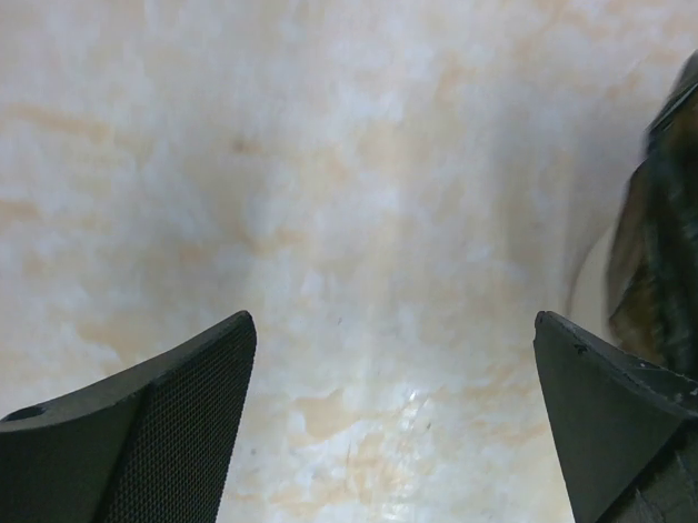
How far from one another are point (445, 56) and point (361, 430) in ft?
0.86

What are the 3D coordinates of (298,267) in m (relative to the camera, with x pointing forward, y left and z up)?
(0.299, 0.030, -0.003)

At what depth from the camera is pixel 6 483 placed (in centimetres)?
5.8

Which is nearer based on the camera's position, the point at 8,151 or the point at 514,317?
the point at 8,151

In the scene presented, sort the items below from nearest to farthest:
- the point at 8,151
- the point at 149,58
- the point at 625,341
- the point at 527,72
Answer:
1. the point at 625,341
2. the point at 8,151
3. the point at 149,58
4. the point at 527,72

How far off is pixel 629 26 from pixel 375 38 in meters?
0.23

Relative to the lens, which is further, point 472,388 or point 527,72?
point 527,72

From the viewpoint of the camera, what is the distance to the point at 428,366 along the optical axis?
0.31 meters

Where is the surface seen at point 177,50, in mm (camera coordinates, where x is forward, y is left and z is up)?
(294, 101, 125)

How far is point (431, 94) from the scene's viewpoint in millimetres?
333

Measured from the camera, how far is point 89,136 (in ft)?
0.91

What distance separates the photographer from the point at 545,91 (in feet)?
1.17

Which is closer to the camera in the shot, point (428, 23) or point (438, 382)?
point (438, 382)

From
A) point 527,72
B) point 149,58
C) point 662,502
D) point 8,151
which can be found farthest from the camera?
point 527,72

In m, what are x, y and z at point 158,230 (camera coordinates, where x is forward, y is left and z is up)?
(0.282, 0.107, 0.018)

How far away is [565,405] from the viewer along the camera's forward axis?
117 mm

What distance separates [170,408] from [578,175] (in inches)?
13.81

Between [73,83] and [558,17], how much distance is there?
34.5 cm

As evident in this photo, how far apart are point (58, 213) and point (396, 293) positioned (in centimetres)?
19.6

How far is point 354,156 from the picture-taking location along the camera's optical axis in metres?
0.31

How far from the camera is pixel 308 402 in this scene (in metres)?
0.29

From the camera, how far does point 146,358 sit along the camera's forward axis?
27.4cm

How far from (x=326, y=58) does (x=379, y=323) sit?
17.6 centimetres
